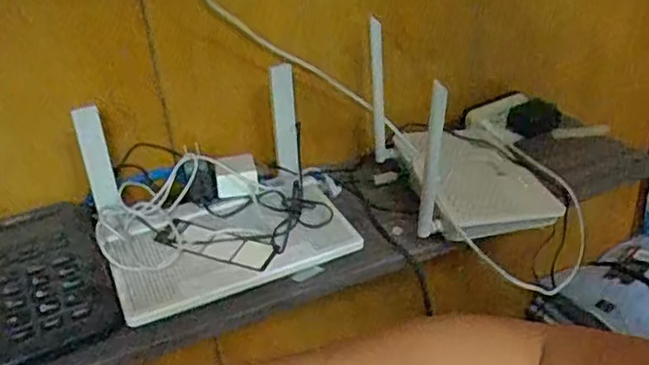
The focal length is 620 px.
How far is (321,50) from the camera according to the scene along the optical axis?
2.595ft

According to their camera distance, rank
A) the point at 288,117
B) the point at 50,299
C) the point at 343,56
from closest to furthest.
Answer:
the point at 50,299 < the point at 288,117 < the point at 343,56

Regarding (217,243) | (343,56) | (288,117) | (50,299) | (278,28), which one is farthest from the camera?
(278,28)

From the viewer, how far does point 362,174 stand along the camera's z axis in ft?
2.384

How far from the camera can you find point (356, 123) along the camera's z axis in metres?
0.766

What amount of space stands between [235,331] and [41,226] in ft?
0.712

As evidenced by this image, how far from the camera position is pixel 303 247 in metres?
0.586

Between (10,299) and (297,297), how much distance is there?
251mm

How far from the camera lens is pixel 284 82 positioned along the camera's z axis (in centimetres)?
63.6

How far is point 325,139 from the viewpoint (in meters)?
0.826

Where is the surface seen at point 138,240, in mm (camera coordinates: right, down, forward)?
(-178, 56, 592)

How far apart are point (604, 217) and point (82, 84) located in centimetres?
83.9

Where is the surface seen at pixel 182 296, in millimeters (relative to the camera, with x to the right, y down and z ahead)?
(-123, 99, 534)

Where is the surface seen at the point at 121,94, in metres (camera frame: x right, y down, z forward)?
(-0.204, -0.089, 0.618)

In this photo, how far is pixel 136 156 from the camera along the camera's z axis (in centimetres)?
66.1

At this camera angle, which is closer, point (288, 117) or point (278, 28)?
point (288, 117)

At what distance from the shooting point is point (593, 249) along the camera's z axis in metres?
1.100

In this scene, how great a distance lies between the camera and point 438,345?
11.88 inches

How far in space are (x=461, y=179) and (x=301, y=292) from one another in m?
0.206

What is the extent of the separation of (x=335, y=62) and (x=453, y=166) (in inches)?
8.96

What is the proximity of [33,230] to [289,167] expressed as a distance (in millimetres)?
279

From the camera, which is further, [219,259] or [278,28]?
[278,28]
